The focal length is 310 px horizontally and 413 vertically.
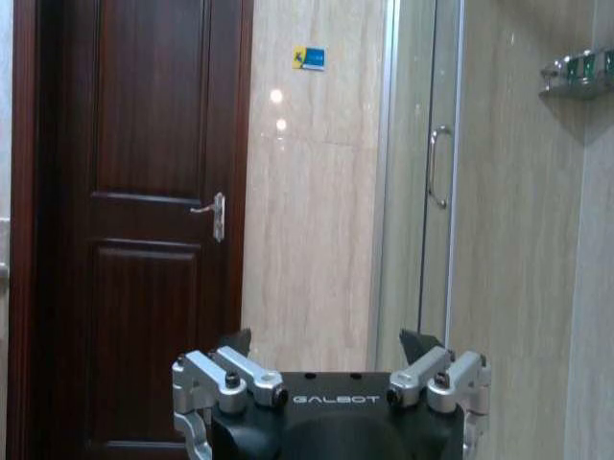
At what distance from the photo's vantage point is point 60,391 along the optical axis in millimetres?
1227

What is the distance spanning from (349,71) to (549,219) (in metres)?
0.943

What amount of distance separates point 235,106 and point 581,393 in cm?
149.8

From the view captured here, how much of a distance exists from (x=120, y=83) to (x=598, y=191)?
6.086ft

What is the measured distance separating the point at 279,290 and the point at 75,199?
853 mm

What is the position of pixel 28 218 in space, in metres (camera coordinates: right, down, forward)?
(-1.006, -0.043, 1.105)

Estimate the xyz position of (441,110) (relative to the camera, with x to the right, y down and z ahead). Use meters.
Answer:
(0.334, -0.237, 0.787)

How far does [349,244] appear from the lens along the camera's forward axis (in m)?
1.214

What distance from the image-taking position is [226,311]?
3.841 ft

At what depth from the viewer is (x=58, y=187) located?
3.968 ft

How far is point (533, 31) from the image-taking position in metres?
1.271

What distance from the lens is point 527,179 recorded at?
127.2 centimetres

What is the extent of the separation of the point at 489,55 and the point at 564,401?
1089 millimetres

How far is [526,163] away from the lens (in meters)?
1.271

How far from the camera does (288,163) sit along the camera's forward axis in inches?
47.06

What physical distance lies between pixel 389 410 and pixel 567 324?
155.4cm

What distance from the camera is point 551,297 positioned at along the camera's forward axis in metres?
1.274

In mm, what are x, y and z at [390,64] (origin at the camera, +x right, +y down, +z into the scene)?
(311, -490, 1191)
